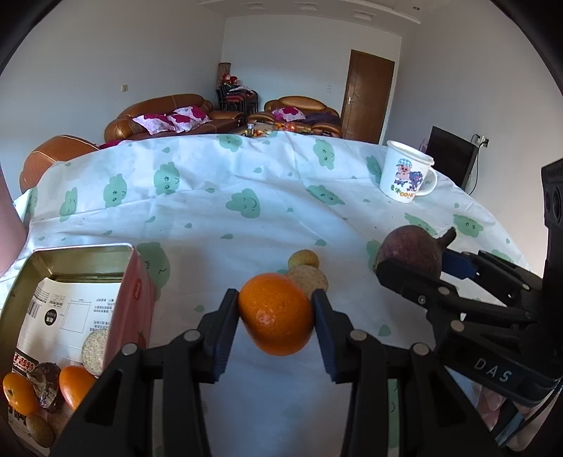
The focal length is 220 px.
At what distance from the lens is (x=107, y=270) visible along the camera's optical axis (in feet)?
0.491

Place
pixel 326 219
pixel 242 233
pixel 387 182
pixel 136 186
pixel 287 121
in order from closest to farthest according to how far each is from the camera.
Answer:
pixel 242 233 < pixel 326 219 < pixel 136 186 < pixel 387 182 < pixel 287 121

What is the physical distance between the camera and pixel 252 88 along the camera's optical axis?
3.516m

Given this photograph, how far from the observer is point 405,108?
8.581 feet

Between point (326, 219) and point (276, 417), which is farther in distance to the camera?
point (326, 219)

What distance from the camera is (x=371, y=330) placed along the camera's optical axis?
151mm

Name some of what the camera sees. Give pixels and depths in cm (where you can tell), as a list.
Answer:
- cloud-print tablecloth (228,218): 24.9 cm
- open pink tin (81,250)
- orange (276,313): 9.6 cm

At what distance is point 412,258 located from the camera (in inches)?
4.41

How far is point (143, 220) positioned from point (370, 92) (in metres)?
4.509

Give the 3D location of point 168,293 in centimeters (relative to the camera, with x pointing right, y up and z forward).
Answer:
(-9.0, -4.5, 16.1)

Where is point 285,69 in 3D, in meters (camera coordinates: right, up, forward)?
(0.202, 3.286, 3.160)

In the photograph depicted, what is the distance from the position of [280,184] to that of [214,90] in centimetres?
437.9

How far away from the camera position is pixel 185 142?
12.09 inches

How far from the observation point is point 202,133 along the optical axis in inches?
89.01

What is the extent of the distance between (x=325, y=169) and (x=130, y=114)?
8.573ft

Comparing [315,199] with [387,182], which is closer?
[315,199]

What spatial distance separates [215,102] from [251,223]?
4421 millimetres

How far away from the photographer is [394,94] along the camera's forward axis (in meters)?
2.938
